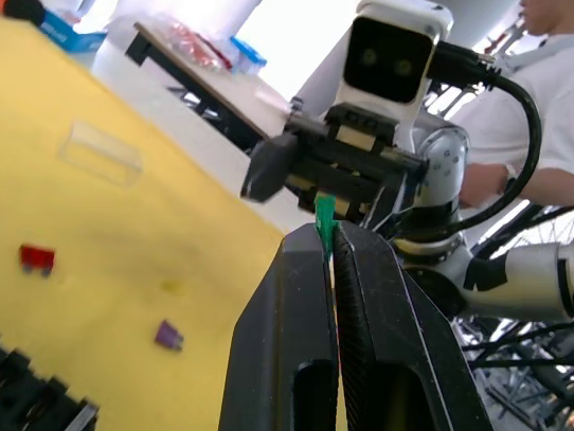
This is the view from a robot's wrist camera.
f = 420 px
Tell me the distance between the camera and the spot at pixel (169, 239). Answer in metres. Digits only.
0.359

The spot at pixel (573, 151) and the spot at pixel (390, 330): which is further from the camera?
spot at pixel (573, 151)

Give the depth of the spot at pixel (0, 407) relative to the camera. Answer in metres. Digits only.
0.150

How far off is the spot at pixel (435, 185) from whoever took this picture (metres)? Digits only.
0.336

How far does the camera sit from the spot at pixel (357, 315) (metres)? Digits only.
0.065

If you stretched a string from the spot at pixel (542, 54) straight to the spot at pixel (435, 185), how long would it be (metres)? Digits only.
0.787

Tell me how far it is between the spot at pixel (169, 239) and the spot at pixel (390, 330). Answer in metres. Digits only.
0.319

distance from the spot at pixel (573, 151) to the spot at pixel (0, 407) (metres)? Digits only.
1.002

